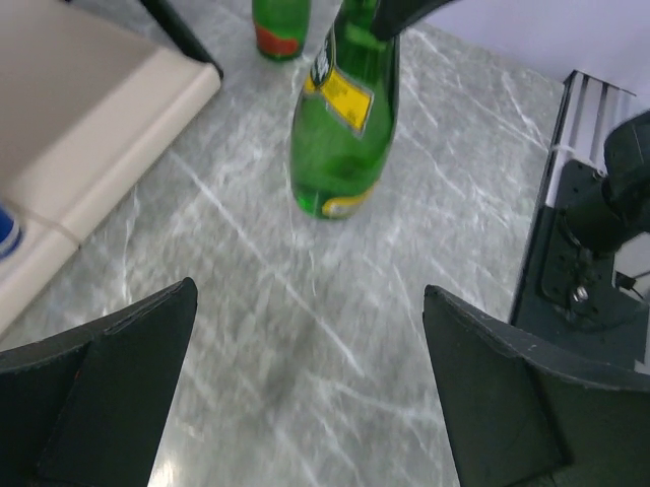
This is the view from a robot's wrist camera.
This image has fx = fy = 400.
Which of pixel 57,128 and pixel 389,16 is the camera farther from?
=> pixel 57,128
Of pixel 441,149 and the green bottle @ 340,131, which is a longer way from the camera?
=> pixel 441,149
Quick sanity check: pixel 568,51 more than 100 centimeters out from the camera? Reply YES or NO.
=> NO
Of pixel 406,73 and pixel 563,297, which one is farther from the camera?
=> pixel 406,73
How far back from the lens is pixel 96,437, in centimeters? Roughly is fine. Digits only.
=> 9
